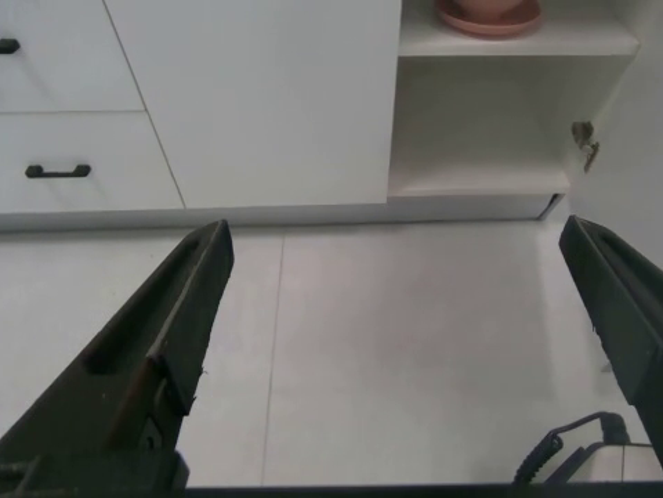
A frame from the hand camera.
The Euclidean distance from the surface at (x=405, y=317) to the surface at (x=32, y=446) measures 816 millimeters.
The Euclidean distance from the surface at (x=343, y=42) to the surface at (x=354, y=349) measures 506 millimeters.
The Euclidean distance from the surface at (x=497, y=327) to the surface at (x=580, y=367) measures 163 millimeters.
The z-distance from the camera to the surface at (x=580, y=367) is 790 millimeters.
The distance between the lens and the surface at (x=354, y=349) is 815 millimeters.
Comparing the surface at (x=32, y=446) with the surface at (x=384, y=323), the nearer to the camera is the surface at (x=32, y=446).
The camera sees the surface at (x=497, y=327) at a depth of 841 millimeters.
